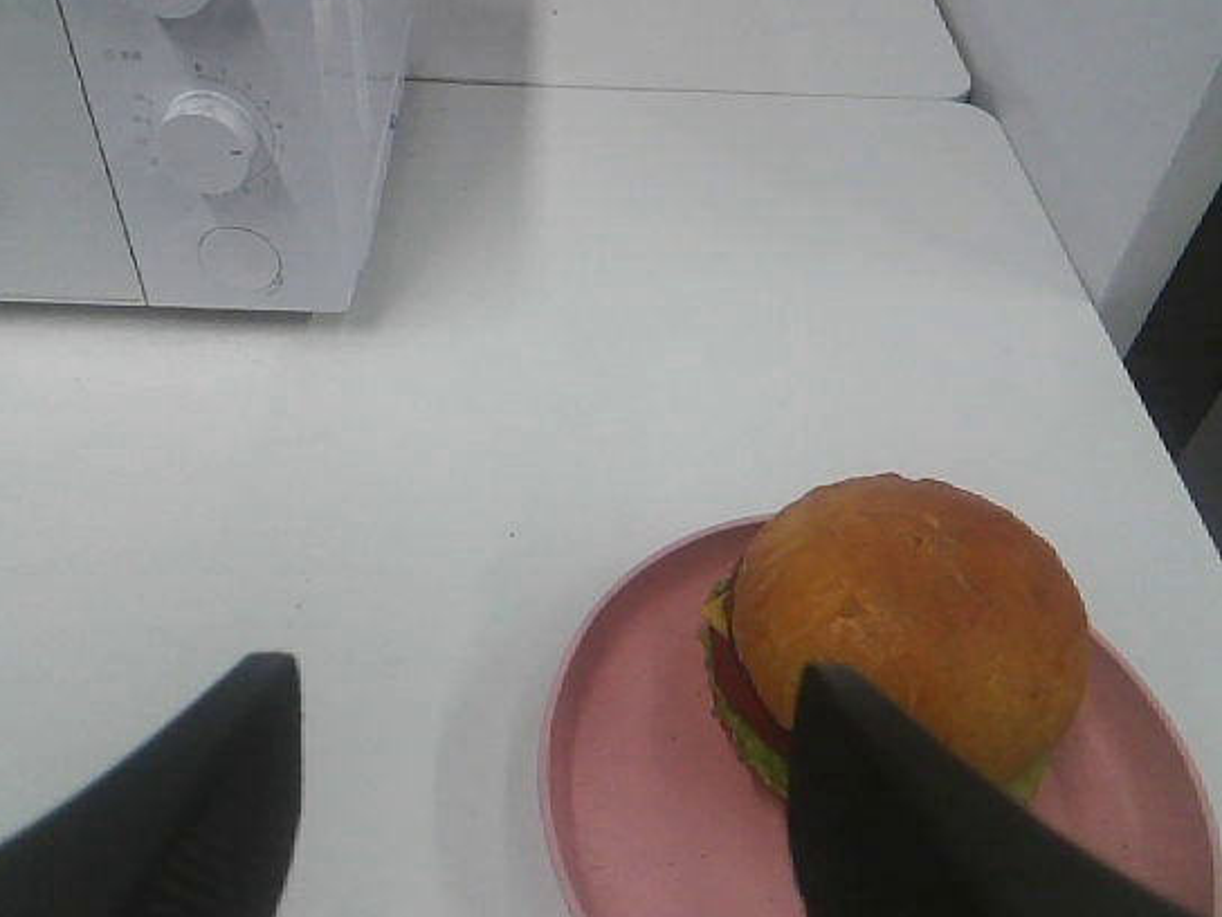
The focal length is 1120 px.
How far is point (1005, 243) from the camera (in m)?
0.57
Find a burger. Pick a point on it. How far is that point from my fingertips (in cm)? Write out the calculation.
Where the fingertips would meet: pixel (560, 738), depth ≈ 12.0 cm
Burger: pixel (906, 623), depth ≈ 29.0 cm
Forward = object depth - fingertip depth = 29.0 - 12.0 = 17.0 cm
Right of the fingertips ≈ 8.9 cm
Down from the fingertips ≈ 1.4 cm
Distance = √(forward² + right² + down²) = √(17.0² + 8.9² + 1.4²) = 19.2 cm
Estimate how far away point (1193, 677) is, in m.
0.39
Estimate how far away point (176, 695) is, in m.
0.38
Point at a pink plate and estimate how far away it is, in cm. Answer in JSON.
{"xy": [636, 825], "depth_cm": 34.1}
